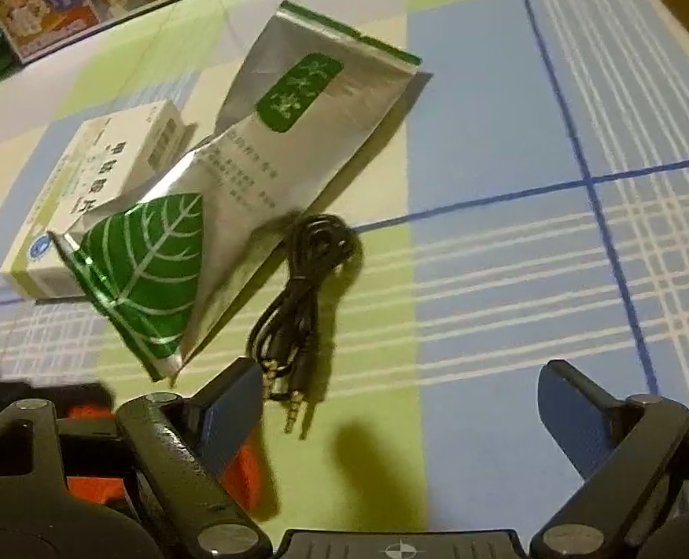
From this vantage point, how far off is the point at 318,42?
Looks like 27.5 centimeters.
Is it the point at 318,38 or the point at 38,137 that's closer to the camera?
the point at 318,38
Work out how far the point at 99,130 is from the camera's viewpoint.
Roughly 32.4 centimeters from the viewpoint.
